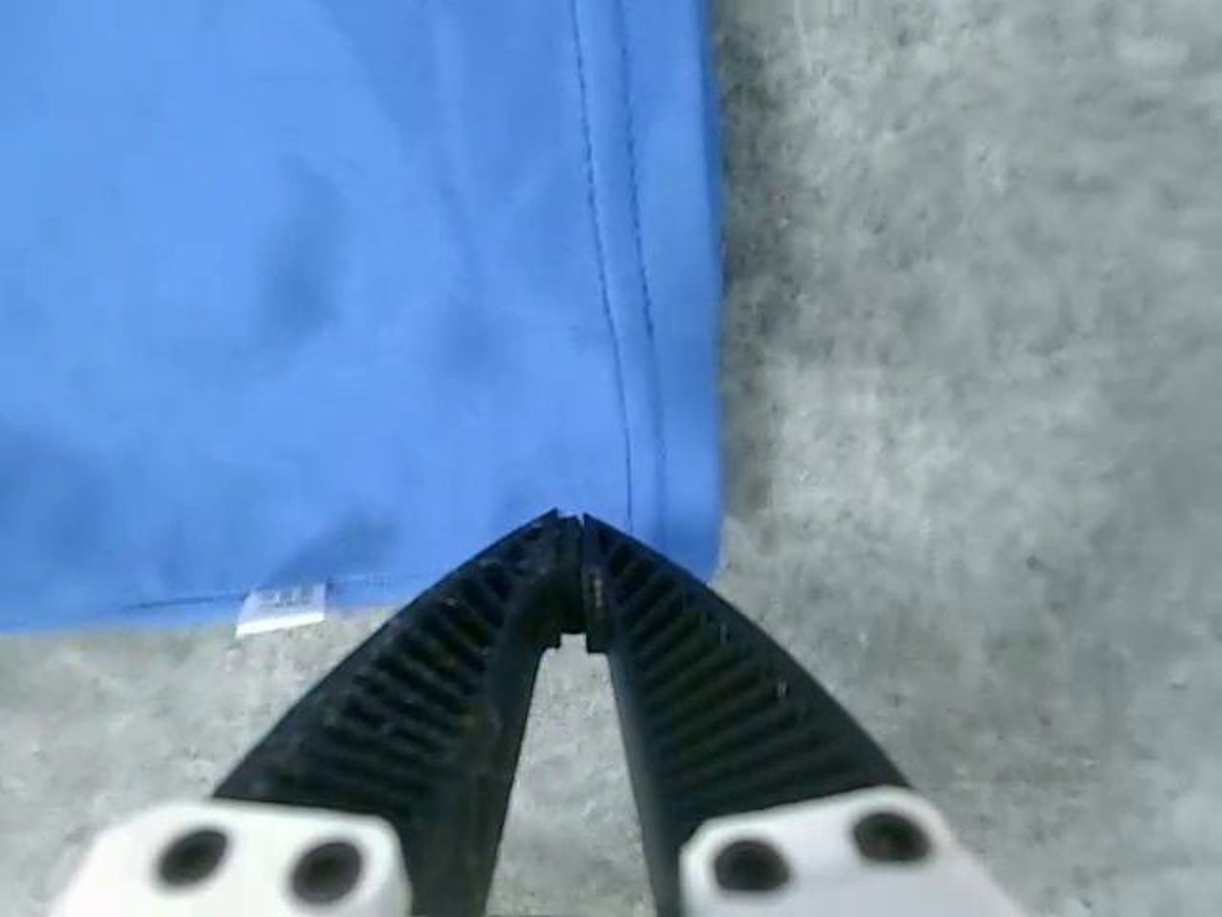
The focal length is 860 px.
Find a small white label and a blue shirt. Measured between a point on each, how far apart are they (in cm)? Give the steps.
Small white label: at (283, 608), depth ≈ 17.3 cm
Blue shirt: at (346, 268), depth ≈ 14.9 cm
Gap across the image ≈ 6.6 cm
Depth gap = 17.3 - 14.9 = 2.4 cm
Total distance = √(gap across the image² + depth gap²) = √(6.6² + 2.4²) = 7.0 cm
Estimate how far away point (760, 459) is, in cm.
16.4
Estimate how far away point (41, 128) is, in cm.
14.2
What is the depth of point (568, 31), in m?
0.130
